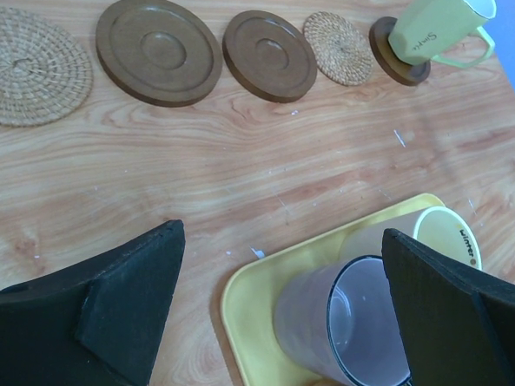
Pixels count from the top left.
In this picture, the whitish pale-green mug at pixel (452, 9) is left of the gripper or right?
Right

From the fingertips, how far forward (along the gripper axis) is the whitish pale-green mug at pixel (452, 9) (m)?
0.329 m

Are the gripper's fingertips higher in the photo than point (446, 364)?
Yes

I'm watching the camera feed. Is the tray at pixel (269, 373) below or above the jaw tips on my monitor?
Below

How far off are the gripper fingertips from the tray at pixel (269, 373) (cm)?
17.6 cm

